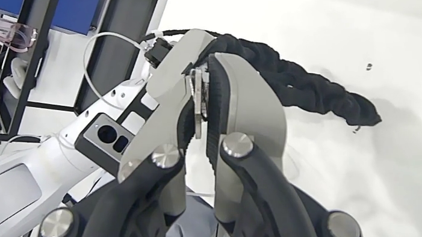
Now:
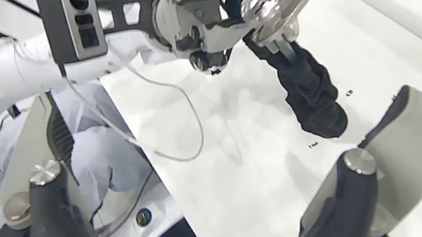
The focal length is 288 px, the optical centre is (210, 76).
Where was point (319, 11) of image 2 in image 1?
[309, 5]
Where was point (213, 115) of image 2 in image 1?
hidden
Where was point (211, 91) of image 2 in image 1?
hidden
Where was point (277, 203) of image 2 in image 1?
[345, 200]
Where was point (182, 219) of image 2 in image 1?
out of view
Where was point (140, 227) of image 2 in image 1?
out of view
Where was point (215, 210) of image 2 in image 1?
hidden
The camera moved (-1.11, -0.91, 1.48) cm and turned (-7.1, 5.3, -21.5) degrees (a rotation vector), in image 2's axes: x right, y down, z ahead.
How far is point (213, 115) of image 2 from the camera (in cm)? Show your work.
In image 1: hidden, so can't triangulate
Depth ≈ 47.1 cm
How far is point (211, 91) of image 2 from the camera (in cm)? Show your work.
In image 1: hidden, so can't triangulate
Depth ≈ 48.9 cm
